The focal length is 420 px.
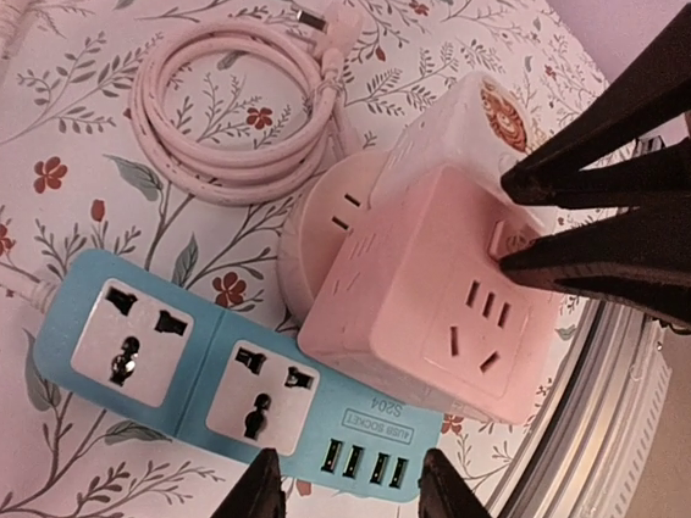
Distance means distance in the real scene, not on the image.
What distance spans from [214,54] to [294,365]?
16.2 centimetres

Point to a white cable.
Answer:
(0, 6)

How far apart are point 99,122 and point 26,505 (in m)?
0.168

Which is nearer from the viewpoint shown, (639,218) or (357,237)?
(639,218)

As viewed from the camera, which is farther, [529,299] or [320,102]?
[320,102]

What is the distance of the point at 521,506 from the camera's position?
0.214 metres

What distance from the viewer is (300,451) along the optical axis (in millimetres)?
138

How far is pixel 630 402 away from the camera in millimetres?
287

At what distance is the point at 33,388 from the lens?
126 millimetres

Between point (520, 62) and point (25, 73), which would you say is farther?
point (520, 62)

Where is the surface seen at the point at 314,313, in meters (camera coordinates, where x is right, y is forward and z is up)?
(-0.011, 0.142, -0.019)

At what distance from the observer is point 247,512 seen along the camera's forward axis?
6.6 cm

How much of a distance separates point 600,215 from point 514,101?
0.236 meters

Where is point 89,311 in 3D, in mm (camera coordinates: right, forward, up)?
(-84, 119, -17)

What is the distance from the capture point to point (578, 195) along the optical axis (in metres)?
0.110

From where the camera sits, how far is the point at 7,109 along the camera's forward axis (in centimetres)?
14.0

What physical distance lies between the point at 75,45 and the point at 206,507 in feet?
0.736

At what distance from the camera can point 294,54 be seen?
20.0 cm
